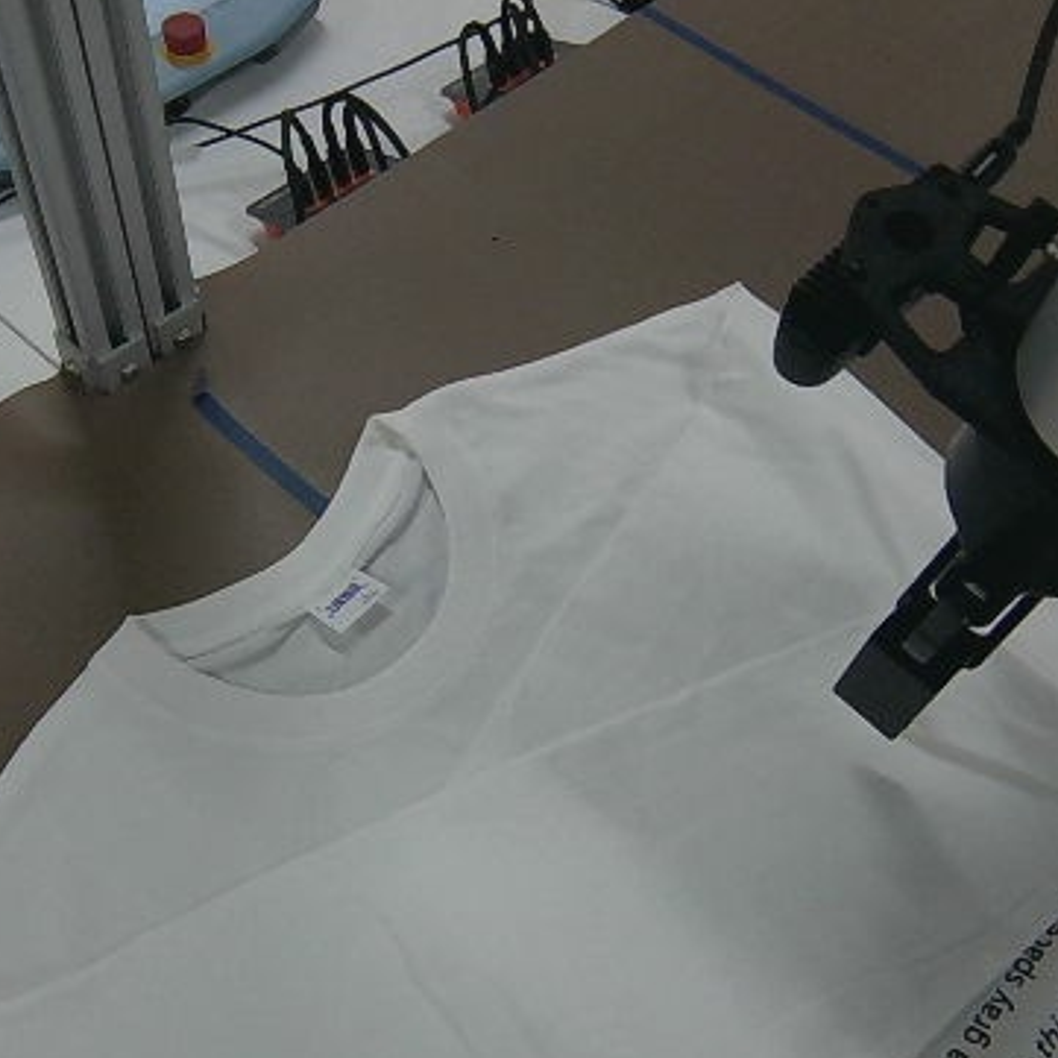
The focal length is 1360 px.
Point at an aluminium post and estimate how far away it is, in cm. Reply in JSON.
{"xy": [74, 115], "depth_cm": 54.2}
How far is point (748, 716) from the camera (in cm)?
56.2
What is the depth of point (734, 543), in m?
0.612
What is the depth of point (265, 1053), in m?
0.481
